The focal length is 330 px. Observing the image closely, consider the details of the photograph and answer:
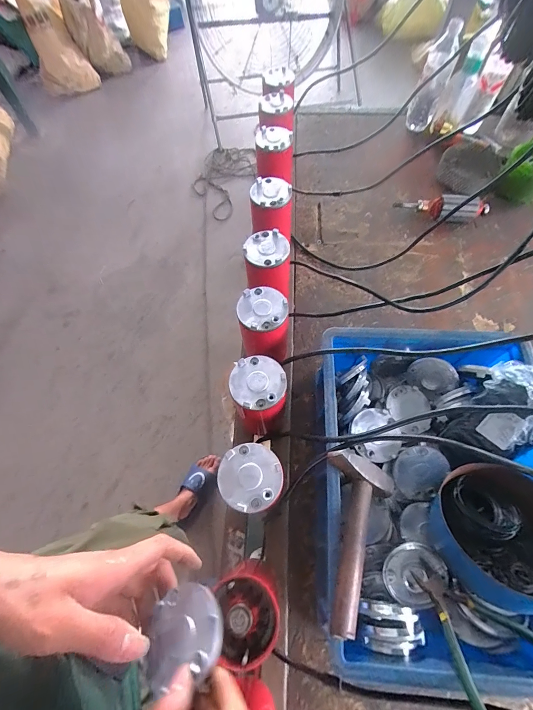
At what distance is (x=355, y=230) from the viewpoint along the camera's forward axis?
789 millimetres

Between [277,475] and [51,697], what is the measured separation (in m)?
0.24

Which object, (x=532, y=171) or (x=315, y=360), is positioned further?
(x=532, y=171)

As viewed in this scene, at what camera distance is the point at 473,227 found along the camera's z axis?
2.605ft

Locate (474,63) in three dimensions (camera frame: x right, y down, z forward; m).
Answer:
(0.508, -0.711, 0.800)

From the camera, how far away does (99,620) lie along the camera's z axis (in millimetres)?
229

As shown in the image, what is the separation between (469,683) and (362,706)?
0.615ft

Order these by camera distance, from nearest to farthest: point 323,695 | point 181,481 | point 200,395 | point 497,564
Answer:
point 497,564
point 323,695
point 181,481
point 200,395

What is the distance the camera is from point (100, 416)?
1.48 meters

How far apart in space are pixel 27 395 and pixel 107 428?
0.46 meters

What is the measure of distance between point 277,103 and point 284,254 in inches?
19.24

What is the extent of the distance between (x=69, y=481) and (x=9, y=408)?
519mm

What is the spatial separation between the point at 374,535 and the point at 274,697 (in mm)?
250

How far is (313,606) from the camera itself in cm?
45.9

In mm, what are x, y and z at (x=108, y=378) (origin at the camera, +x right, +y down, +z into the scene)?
(-736, 110, 1533)

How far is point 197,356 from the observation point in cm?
162.4

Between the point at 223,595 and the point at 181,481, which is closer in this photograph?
the point at 223,595

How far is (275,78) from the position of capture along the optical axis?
2.607 ft

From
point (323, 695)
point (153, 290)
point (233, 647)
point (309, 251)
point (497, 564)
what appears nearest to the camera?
point (233, 647)

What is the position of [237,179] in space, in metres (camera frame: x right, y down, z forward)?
(-0.185, -1.135, 2.115)

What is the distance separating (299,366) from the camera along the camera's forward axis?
621mm

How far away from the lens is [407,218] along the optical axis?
80.6 centimetres

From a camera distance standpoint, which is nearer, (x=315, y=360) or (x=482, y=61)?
(x=315, y=360)
